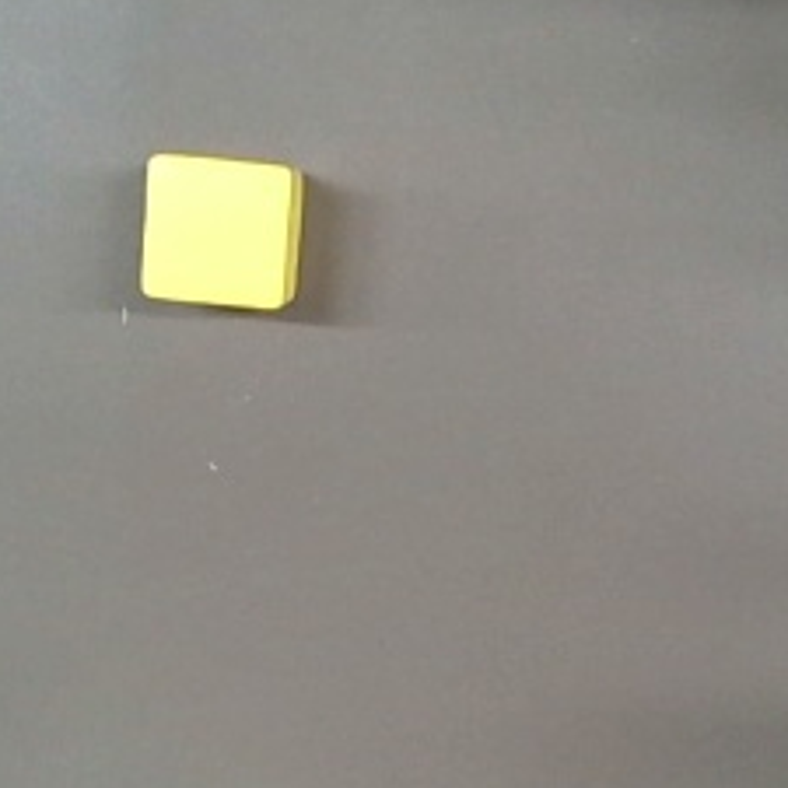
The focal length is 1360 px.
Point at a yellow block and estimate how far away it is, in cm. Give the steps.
Pixel: (215, 215)
Endpoints: (143, 226), (301, 238)
Size in the image = √((301 - 143)² + (238 - 226)²) = 158 px
Physical size ≈ 5.4 cm
Depth = focal length · physical size / size in the image = 1360 · 5.4 / 158 = 46.5 cm
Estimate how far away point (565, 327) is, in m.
0.523
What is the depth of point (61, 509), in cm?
53.7
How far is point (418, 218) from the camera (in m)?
0.515
